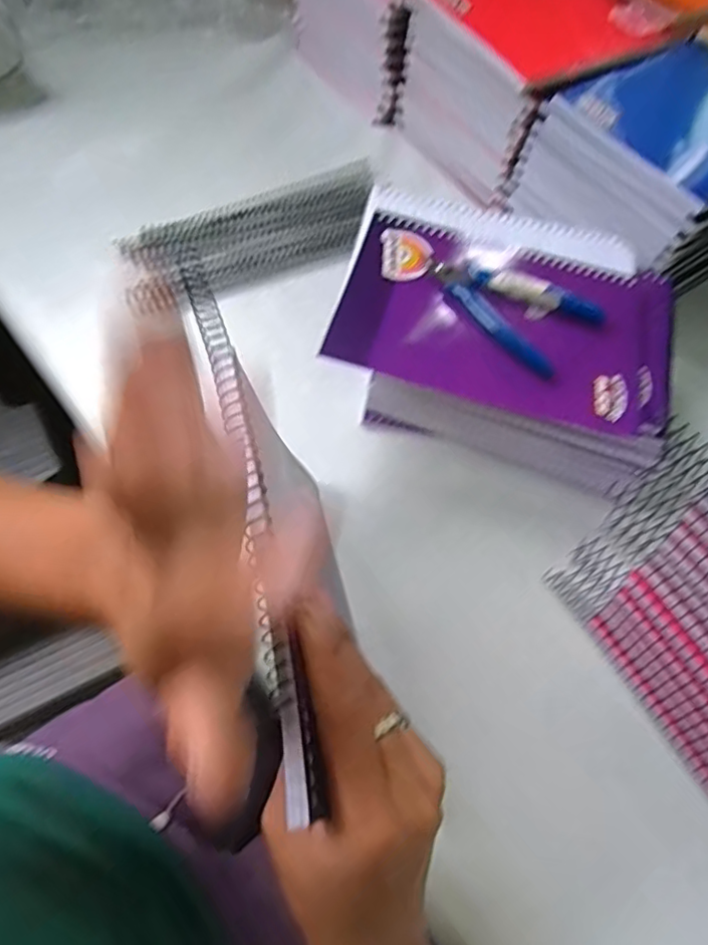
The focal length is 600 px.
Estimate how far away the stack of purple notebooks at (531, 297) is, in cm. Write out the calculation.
Edges: (334, 308), (669, 417)
Actual span ≈ 24.7 cm
Span in pixels = √((669 − 334)² + (417 − 308)²) = 352 px
Depth = focal length × actual span / span in pixels = 600 × 24.7 / 352 = 42.1 cm
